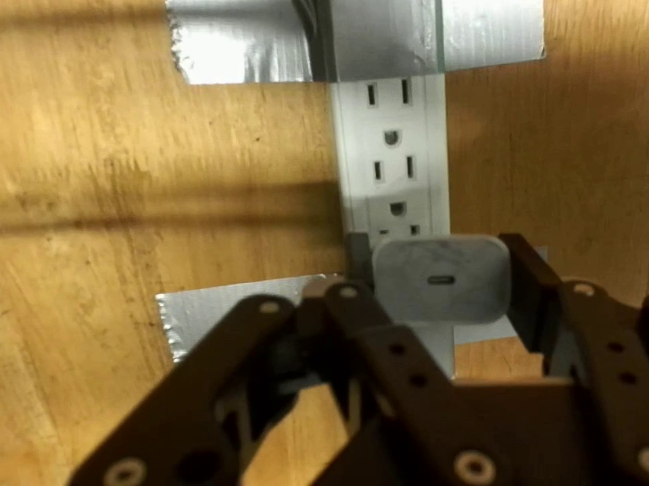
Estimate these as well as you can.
The z-distance from the camera to point column 435, row 46 is 18.0 cm.
Looking through the camera, point column 297, row 235 is about 23.1 cm away.
Point column 304, row 357 lies at roughly 11.8 cm from the camera.
Measured from the camera, point column 554, row 336 is 12.6 cm away.
From the camera's viewpoint, the farther of point column 64, row 412 and point column 266, row 38 is point column 64, row 412.
Seen from the camera, point column 481, row 253 lies at a depth of 14.6 cm.
The 3D distance between point column 481, row 253 and point column 64, row 412 comes to 22.7 cm.
